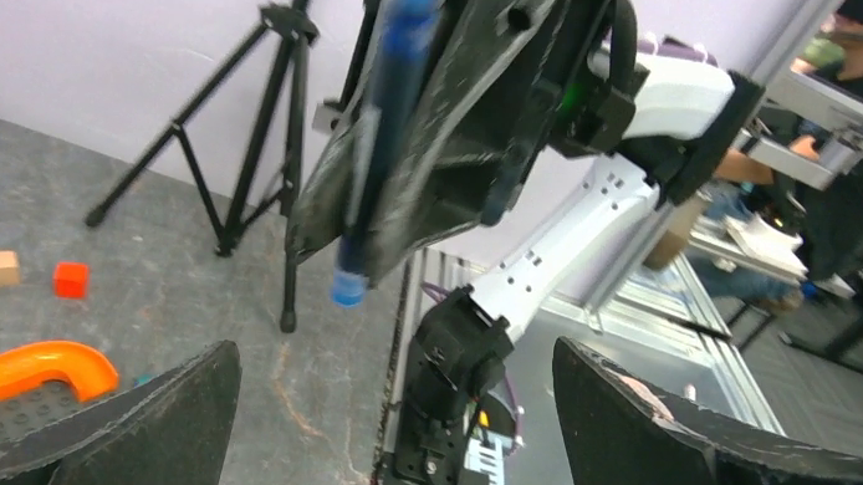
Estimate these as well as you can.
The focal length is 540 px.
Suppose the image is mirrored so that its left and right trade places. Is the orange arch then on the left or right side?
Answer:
right
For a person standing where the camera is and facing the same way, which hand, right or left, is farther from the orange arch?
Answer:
right
